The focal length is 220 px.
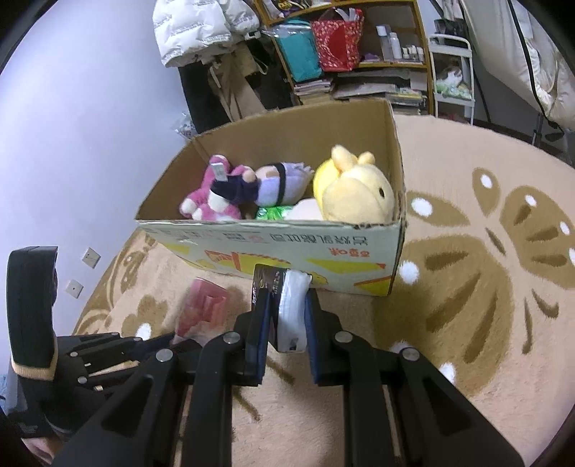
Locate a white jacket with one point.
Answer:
[201, 24]

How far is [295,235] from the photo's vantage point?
0.120m

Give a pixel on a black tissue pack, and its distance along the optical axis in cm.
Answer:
(288, 309), 11.2 cm

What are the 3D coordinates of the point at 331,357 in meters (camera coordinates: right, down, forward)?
(0.016, 0.042, 0.069)

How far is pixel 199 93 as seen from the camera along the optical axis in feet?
2.825

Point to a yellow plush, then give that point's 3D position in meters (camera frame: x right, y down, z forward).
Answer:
[356, 190], at (0.037, -0.025, 0.111)

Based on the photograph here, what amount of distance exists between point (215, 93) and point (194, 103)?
11.6cm

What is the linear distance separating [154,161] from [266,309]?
49.45 inches

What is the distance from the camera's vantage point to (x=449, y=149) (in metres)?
0.251

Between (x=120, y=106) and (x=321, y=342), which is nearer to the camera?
(x=321, y=342)

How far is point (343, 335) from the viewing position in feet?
0.248

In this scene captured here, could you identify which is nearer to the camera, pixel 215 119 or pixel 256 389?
pixel 256 389

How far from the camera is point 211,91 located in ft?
2.872

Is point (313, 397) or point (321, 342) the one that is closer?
point (321, 342)

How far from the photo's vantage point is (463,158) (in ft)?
0.761

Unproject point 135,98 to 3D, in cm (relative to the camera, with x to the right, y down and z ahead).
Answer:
(-79.5, -73.4, 78.5)

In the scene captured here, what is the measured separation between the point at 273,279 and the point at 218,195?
0.506 feet

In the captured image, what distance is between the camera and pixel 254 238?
13.5 cm

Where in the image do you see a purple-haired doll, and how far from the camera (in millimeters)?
(273, 183), 213 millimeters

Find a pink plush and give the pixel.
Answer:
(211, 197)

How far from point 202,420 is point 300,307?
0.081 metres

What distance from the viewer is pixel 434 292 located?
0.157 m
